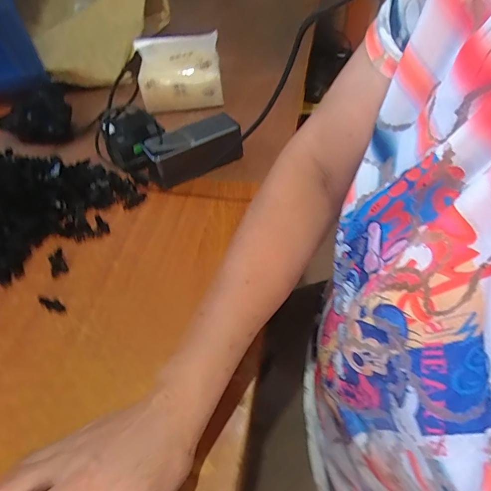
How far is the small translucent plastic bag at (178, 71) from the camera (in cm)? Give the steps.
Opposite edges: (138, 77), (219, 68)
Physical size: about 13.4 cm
Apparent size = sqrt((219 - 138)^2 + (77 - 68)^2) = 81 px
Focal length: about 380 px
Distance from the camera = focal length * physical size / apparent size = 380 * 13.4 / 81 = 62.9 cm
